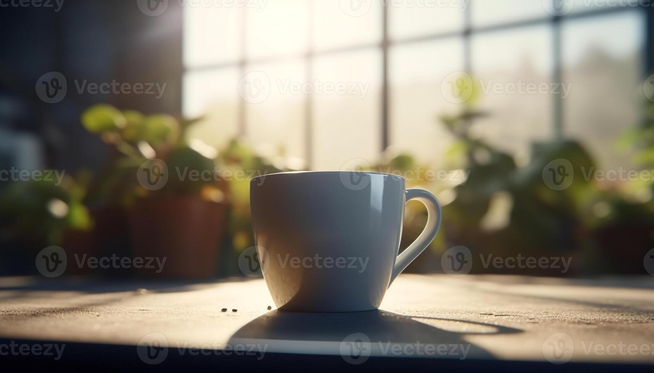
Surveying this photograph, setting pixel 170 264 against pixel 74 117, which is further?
pixel 74 117

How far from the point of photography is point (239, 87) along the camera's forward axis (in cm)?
288

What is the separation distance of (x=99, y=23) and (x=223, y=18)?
70cm

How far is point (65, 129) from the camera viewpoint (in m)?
2.08

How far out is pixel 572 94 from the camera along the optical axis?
226 cm

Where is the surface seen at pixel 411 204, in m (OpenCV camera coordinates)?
(0.21, 0.04, 1.24)

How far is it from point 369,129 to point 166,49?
126cm

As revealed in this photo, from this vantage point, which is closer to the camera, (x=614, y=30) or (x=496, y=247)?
(x=496, y=247)

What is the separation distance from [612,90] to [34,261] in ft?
7.59

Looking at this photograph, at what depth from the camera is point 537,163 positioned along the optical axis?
4.31ft

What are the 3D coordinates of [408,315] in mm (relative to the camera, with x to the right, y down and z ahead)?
(62, 98, 380)

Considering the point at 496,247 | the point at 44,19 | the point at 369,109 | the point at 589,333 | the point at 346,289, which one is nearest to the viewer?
the point at 589,333

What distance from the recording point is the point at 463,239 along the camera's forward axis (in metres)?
1.46

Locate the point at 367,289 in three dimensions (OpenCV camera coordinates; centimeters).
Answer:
(3, 8, 40)

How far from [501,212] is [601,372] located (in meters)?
1.86

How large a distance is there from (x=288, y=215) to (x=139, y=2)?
8.71ft

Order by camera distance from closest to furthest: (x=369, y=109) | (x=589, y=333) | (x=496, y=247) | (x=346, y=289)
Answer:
(x=589, y=333), (x=346, y=289), (x=496, y=247), (x=369, y=109)

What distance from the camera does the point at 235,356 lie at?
0.23 m

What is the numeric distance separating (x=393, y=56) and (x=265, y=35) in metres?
0.76

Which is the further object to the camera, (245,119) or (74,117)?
(245,119)

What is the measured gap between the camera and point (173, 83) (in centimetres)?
289

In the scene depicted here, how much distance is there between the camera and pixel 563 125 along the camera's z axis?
2.26m

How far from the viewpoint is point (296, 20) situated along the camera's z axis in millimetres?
2711
